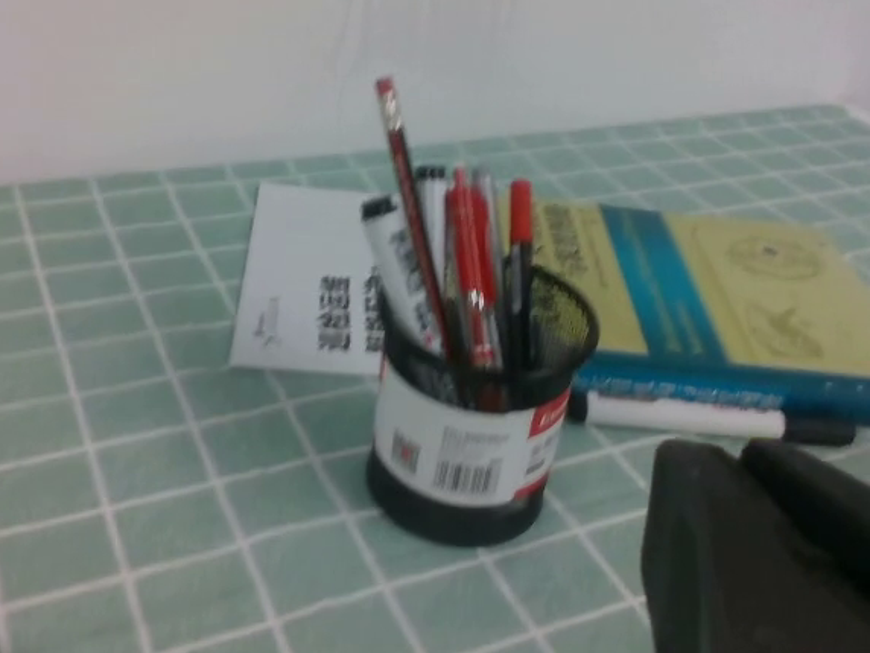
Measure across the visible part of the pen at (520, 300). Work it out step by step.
True span ≈ 7.9 cm
Edges: (520, 180), (521, 367)
Apparent span = √((521 - 520)² + (367 - 180)²) = 187 px
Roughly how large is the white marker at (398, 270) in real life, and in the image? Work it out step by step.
True span ≈ 6.0 cm
Edges: (377, 198), (420, 343)
Apparent span = √((420 - 377)² + (343 - 198)²) = 151 px
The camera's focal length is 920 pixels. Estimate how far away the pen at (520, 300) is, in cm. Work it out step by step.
Distance from the camera = focal length × true span / apparent span = 920 × 7.9 / 187 = 38.9 cm
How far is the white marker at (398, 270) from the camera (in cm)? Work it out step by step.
Distance from the camera = focal length × true span / apparent span = 920 × 6.0 / 151 = 36.6 cm
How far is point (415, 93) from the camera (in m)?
0.690
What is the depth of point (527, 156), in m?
0.722
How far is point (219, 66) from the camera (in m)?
0.622
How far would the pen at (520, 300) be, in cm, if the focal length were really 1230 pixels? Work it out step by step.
Distance from the camera = focal length × true span / apparent span = 1230 × 7.9 / 187 = 52.0 cm
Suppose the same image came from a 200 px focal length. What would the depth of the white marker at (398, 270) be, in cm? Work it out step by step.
Distance from the camera = focal length × true span / apparent span = 200 × 6.0 / 151 = 7.9 cm
